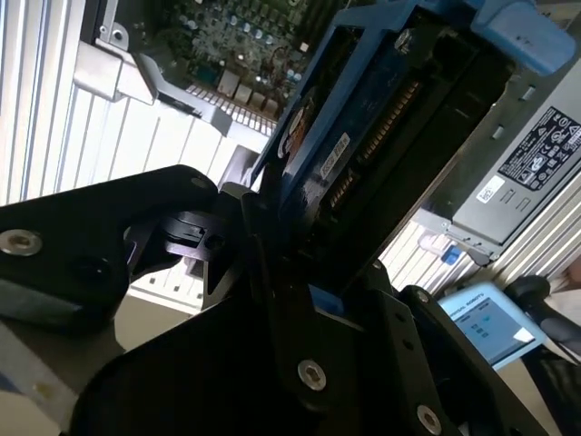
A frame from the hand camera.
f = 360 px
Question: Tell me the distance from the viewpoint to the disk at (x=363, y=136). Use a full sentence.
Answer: Measured from the camera, the disk at (x=363, y=136) is 9.9 centimeters away.

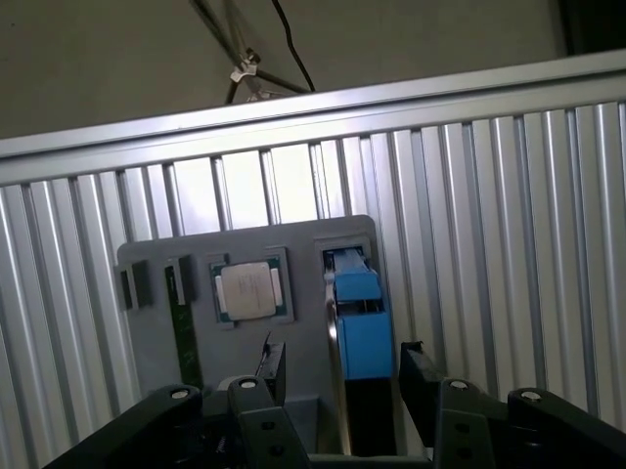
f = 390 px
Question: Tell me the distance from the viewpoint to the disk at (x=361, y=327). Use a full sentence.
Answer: Measured from the camera, the disk at (x=361, y=327) is 15.7 centimeters away.

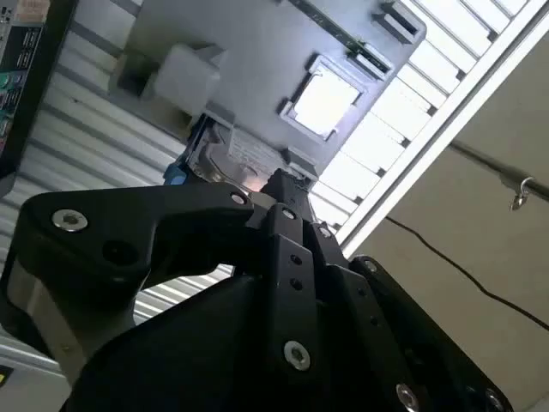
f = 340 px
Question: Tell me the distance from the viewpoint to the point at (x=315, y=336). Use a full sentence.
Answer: Measured from the camera, the point at (x=315, y=336) is 7.2 centimeters away.

